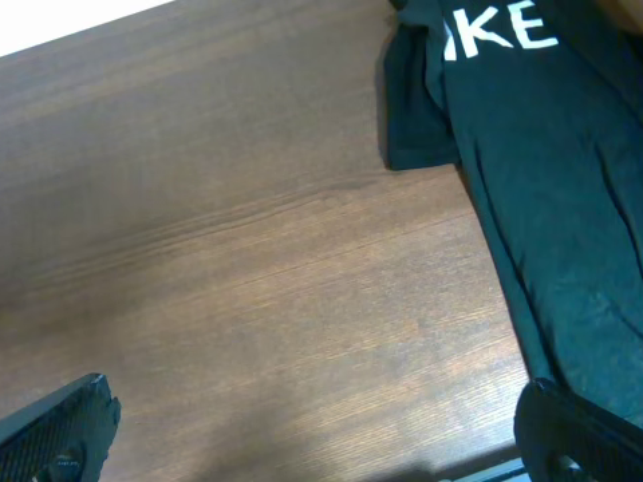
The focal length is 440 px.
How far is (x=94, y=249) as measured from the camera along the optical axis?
533 millimetres

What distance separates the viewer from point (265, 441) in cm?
43.6

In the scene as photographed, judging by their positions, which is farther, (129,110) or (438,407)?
(129,110)

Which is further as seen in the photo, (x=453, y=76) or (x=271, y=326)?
(x=453, y=76)

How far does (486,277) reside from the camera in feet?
1.57

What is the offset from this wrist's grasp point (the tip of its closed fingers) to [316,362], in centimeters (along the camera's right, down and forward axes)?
(-0.3, 9.4, 36.5)

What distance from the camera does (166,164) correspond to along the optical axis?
0.57 metres

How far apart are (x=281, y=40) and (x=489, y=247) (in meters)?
0.41

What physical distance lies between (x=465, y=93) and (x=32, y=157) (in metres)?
0.59

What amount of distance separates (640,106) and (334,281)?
41.8 centimetres

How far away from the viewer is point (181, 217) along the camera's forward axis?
538mm

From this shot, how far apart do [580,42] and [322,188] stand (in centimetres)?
38.6

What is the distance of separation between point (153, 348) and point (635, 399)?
1.593 ft

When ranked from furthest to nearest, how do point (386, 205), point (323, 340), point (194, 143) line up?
point (194, 143)
point (386, 205)
point (323, 340)

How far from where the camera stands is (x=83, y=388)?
8.4 centimetres

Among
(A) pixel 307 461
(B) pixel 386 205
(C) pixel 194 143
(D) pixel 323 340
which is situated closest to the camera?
(A) pixel 307 461

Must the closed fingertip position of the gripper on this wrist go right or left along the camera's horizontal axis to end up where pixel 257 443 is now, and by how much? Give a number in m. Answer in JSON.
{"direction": "left", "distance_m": 0.062}

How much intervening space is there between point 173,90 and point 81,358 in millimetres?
378

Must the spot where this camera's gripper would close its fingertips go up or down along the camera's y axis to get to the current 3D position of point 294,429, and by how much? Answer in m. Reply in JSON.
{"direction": "down", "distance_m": 0.156}

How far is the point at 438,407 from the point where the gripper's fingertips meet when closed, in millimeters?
383

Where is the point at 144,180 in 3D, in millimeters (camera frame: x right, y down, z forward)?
(-233, -80, 564)

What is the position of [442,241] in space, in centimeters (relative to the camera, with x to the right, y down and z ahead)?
(13.8, 0.1, 49.7)

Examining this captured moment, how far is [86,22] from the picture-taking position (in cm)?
67.1

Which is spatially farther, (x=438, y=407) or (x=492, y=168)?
(x=492, y=168)

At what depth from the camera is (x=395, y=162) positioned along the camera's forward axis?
1.727 feet

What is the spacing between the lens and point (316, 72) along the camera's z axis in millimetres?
604

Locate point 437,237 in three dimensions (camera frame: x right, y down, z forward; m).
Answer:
(0.132, -0.004, 0.499)
